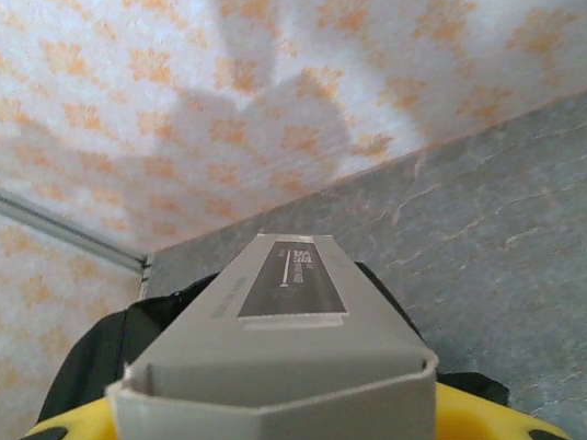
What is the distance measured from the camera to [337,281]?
0.084 meters

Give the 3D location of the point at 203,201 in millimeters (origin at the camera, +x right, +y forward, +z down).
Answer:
(-148, 706, -30)

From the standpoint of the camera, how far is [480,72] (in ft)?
1.480

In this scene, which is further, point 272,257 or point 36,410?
point 36,410

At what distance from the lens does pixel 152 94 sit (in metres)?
0.512

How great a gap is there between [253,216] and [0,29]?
1.327 ft

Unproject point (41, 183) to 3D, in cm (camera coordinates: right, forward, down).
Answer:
(-40.8, 69.0, -5.9)

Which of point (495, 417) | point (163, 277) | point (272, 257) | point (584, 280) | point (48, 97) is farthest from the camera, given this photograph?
point (163, 277)

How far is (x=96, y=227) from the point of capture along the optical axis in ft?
2.644

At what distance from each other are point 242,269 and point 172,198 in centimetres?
63.8

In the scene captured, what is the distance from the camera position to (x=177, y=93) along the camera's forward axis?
0.508 meters

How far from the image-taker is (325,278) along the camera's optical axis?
8.5 cm

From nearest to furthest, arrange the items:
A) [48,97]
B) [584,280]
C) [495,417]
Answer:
[495,417], [584,280], [48,97]

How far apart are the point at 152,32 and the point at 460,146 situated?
0.372 meters

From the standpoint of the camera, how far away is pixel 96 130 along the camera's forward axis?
1.883 ft

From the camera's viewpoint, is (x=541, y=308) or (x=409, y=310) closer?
(x=541, y=308)

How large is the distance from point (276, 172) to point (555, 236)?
363mm

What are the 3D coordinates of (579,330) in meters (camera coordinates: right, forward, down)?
(0.246, 0.362, 0.095)

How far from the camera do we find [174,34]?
0.438 meters

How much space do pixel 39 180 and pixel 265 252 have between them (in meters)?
0.700

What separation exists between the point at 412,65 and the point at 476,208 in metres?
0.171

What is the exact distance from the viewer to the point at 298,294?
7.4 cm
